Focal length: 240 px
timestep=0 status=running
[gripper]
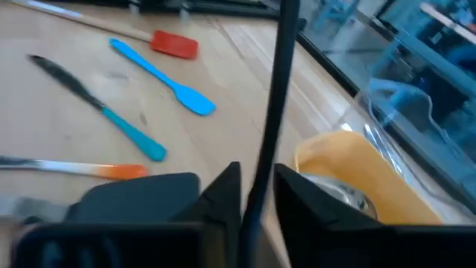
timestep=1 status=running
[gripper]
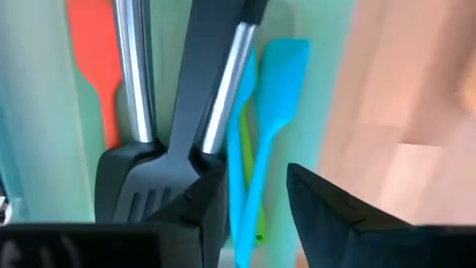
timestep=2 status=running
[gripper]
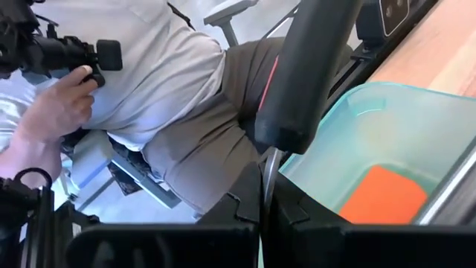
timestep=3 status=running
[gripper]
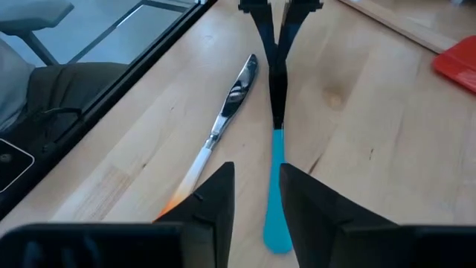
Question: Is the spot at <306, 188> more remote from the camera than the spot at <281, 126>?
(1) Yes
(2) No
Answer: 2

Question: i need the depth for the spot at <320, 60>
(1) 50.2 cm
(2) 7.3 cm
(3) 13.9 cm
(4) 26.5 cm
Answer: 4

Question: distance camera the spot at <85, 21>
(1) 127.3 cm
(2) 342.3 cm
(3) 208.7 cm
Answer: 3

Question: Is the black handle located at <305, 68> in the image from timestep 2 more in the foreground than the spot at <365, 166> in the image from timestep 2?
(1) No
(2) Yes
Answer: 2

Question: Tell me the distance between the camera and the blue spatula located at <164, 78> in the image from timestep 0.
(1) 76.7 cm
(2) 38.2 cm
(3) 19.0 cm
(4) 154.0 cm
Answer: 2

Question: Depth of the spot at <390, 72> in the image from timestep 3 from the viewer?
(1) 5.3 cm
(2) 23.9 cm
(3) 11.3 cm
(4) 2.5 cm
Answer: 2

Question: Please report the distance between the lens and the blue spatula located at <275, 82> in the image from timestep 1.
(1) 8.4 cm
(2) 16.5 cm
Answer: 2

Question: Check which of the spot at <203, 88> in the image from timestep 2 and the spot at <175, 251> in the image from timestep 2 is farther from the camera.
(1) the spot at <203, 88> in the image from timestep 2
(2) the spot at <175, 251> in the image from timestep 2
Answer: 1

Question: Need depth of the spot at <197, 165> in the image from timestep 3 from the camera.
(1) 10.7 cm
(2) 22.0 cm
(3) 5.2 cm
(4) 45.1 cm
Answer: 2

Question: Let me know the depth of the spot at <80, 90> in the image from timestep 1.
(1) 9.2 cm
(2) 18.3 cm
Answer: 2

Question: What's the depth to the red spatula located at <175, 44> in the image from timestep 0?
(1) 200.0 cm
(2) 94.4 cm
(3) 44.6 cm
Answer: 3

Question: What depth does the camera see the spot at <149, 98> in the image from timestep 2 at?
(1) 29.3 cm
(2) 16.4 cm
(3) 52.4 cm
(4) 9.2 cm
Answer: 3

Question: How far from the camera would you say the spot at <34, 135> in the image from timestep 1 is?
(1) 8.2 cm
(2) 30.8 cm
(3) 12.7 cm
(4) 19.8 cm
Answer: 4

